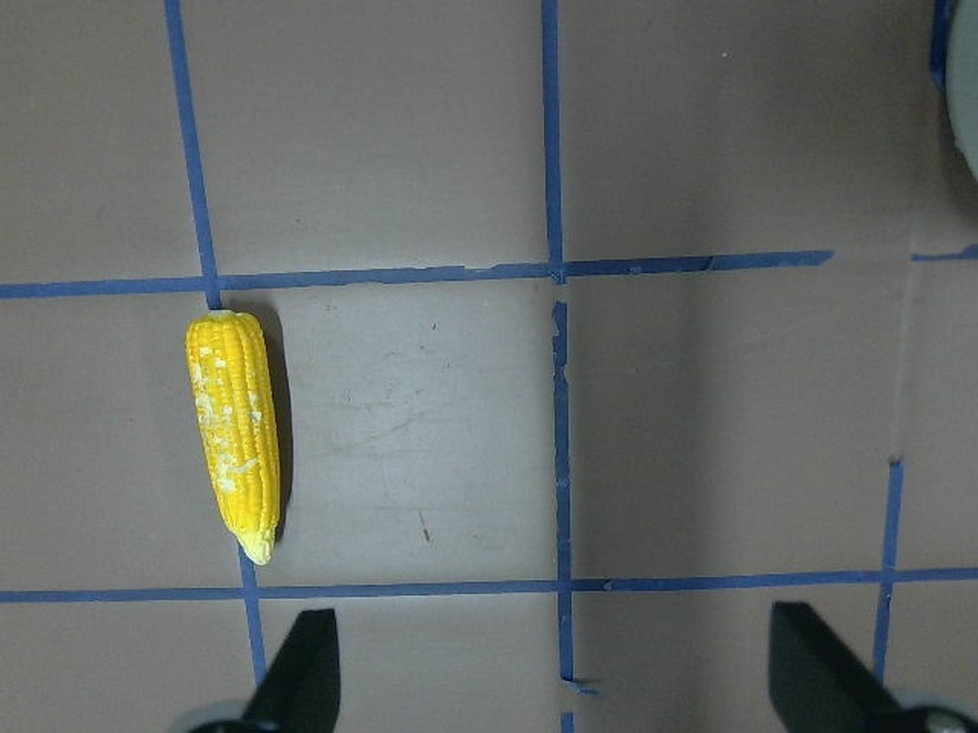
**what's the side-to-side gap from the fingers to the corn at pixel (234,431)
[metres]**
left 0.182

**What is the projected distance from the fingertips to the corn at pixel (234,431) along the approach direction (metres)?**
0.297

